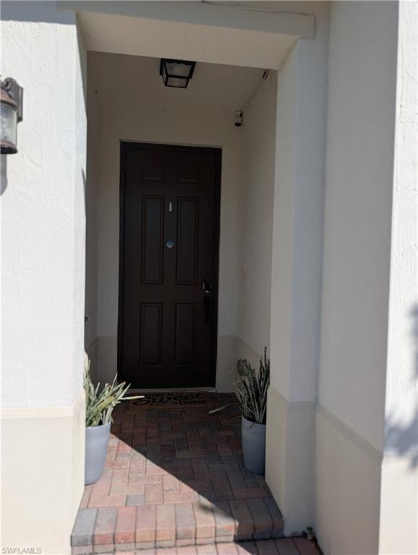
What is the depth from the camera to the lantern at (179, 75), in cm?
308.4
